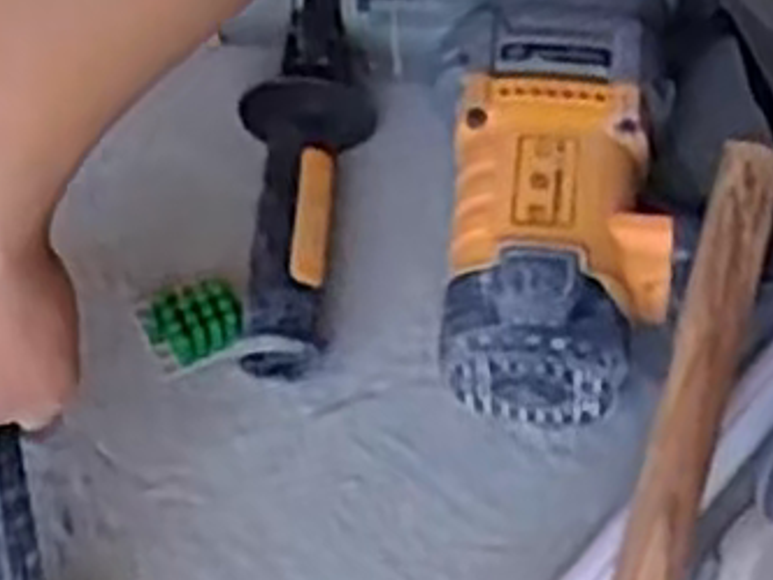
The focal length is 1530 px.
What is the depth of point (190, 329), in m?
0.709
